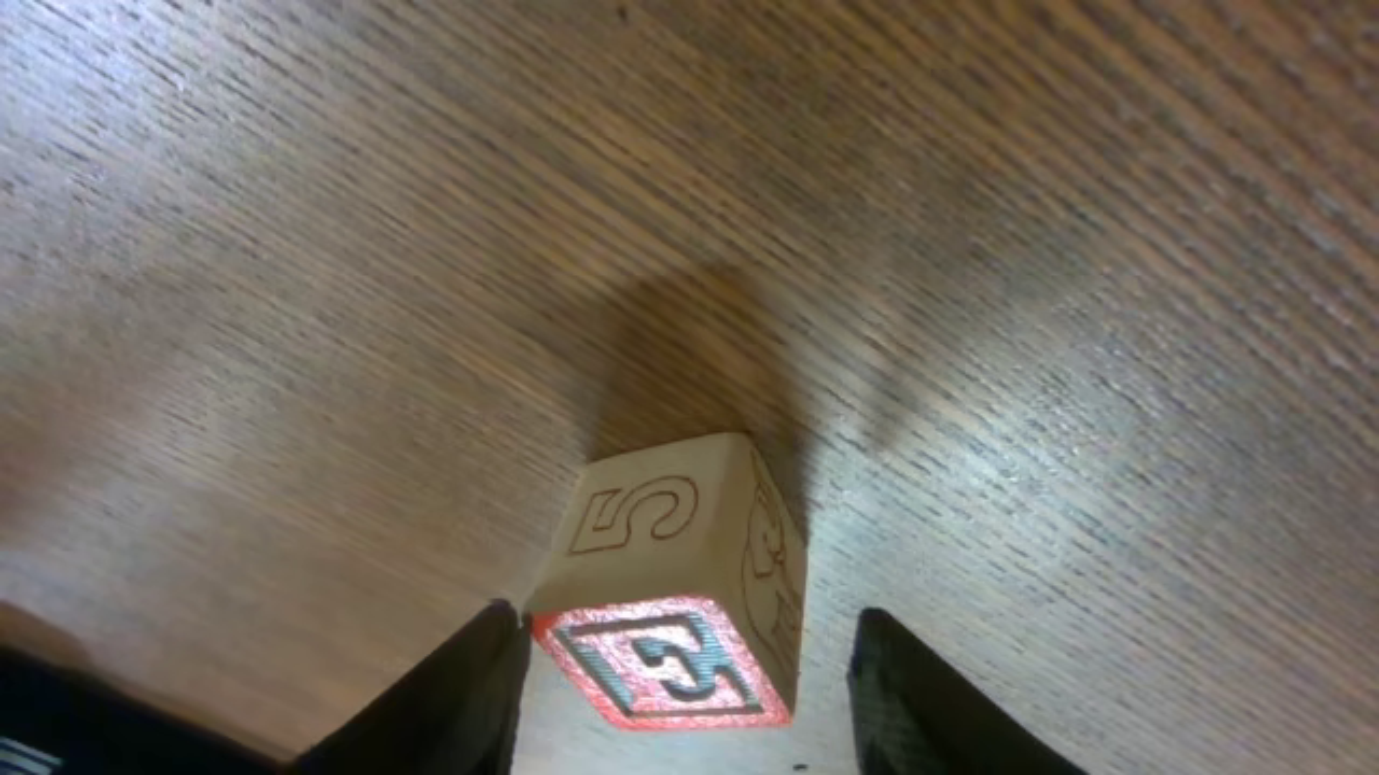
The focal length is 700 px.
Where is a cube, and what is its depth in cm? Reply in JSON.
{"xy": [669, 599], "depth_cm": 8.5}
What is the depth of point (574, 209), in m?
0.09
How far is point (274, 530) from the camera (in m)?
0.15
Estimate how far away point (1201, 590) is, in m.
0.11
